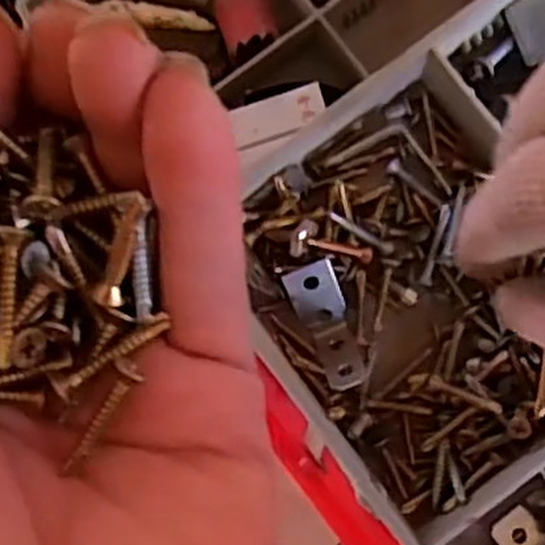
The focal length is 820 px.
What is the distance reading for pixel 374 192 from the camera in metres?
0.283

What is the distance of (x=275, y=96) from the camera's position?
357mm

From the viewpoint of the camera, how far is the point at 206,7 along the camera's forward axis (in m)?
0.373

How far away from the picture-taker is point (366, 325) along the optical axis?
28.1cm

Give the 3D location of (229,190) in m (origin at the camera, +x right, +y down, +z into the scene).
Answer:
(-0.008, -0.015, 0.151)

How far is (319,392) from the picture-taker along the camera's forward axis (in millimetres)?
275

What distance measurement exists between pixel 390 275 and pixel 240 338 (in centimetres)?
12.4

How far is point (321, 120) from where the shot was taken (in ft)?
0.901

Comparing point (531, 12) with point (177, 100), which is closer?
point (177, 100)

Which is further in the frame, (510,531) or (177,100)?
(510,531)

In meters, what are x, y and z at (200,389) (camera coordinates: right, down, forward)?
(-0.014, 0.023, 0.160)

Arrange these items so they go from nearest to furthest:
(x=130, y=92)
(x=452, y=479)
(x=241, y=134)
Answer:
1. (x=130, y=92)
2. (x=452, y=479)
3. (x=241, y=134)

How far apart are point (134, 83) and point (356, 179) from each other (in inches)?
6.16

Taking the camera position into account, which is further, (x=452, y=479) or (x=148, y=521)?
(x=452, y=479)

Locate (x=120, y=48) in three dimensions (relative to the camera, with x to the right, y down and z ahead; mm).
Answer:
(-25, -37, 136)

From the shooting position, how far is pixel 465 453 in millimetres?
270

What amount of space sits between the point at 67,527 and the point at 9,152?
70 mm

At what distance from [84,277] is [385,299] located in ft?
0.464

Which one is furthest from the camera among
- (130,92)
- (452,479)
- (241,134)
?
(241,134)

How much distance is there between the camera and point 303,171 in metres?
0.274

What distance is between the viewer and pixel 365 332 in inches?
11.05

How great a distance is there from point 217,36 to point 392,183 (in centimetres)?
13.7
